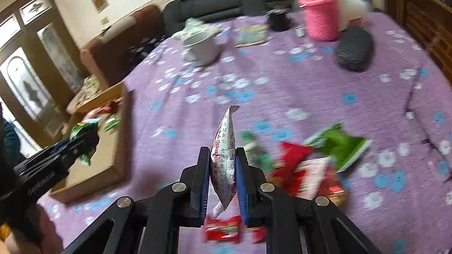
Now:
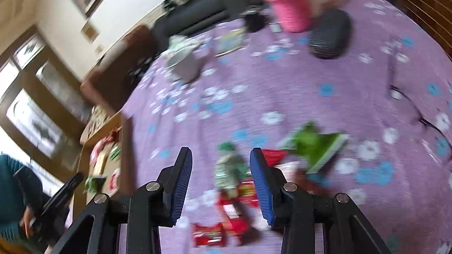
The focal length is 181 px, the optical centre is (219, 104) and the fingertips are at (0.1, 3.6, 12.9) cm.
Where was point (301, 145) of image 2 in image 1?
[330, 143]
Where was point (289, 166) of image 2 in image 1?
[321, 161]
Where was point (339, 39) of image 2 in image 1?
[366, 55]
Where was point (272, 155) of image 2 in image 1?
[297, 150]
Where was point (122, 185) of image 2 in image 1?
[117, 159]
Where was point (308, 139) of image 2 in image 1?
[338, 138]
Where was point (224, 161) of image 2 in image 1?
[246, 150]
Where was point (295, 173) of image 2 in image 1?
[325, 168]
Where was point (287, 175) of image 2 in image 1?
[318, 169]
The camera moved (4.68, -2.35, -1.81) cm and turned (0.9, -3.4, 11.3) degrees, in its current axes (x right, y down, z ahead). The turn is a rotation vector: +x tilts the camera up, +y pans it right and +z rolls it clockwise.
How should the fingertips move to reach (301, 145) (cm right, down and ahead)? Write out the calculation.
Match in image 1: (330, 143)
Lens distortion: too large to triangulate
Depth ≈ 17.0 cm
Right of the camera ≈ 8.5 cm
Down from the camera ≈ 4.2 cm
From the fingertips = (right, down, depth) - fingertips = (8.5, 4.2, 17.0) - (0.1, 3.6, 12.9) = (8.4, 0.6, 4.1) cm
Would the fingertips close on that exact spot? no
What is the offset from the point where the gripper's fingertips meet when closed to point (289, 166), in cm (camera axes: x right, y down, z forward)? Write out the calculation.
Match in image 1: (321, 161)
Lens distortion: too large to triangulate
Depth ≈ 15.9 cm
Right of the camera ≈ 6.8 cm
Down from the camera ≈ 6.0 cm
From the fingertips = (right, down, depth) - fingertips = (6.8, 6.0, 15.9) - (0.1, 3.6, 12.9) = (6.7, 2.4, 3.0) cm
Would the fingertips close on that exact spot? no
